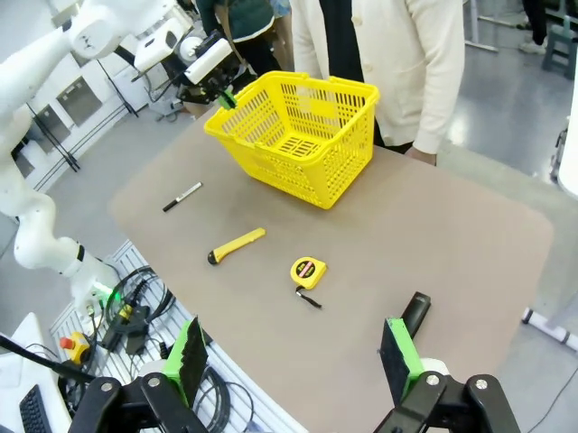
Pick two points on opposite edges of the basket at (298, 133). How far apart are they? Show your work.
Real size ≈ 27.4 cm
Edges: (269, 183), (316, 80)
Apparent size = √((316 - 269)² + (183 - 80)²) = 113 px
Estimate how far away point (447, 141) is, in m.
1.94
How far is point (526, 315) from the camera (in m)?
1.16
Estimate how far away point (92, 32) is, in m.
0.37
